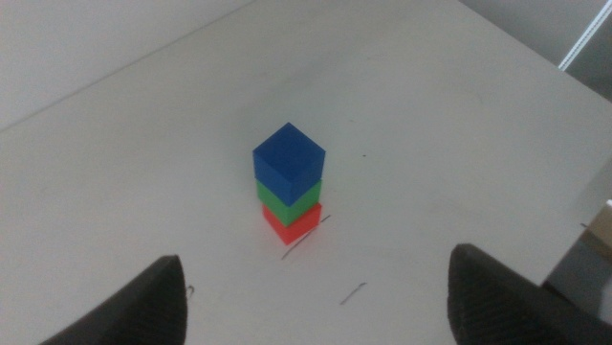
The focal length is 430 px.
the blue cube separation from fingertips: 11.2in.
